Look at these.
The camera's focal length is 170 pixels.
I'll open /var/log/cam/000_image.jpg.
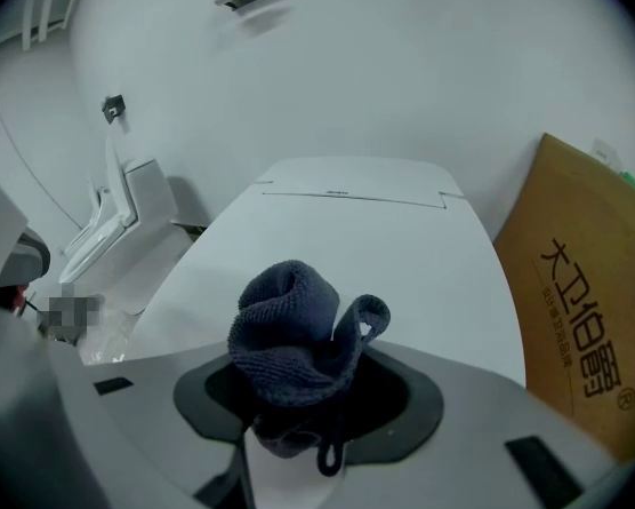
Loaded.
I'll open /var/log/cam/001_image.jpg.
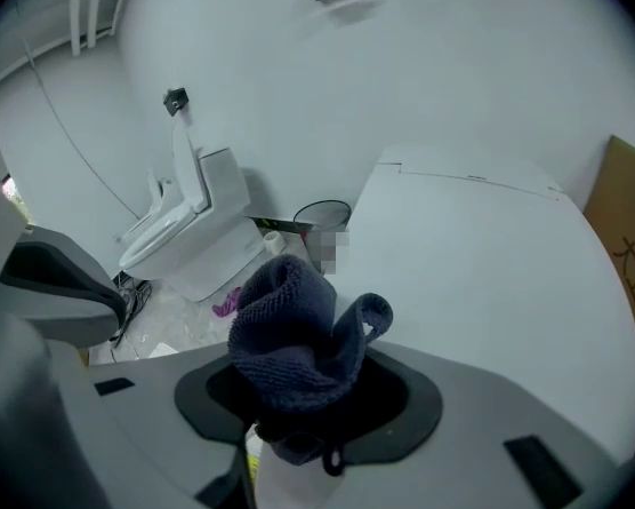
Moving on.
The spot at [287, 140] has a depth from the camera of 65.9 centimeters.
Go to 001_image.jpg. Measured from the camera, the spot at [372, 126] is 47.9 centimeters away.
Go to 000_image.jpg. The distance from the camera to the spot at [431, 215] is 20.5 centimeters.
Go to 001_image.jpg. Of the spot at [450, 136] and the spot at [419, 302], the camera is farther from the spot at [450, 136].
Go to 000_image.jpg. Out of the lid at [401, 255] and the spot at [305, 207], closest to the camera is the lid at [401, 255].
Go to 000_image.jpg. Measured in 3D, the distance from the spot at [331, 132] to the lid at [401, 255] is 46.1 centimeters.
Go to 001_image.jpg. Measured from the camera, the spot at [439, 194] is 20.4 centimeters away.
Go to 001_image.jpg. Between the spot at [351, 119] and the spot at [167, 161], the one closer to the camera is the spot at [351, 119].
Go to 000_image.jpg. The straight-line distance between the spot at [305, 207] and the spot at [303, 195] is 3.8 centimeters.
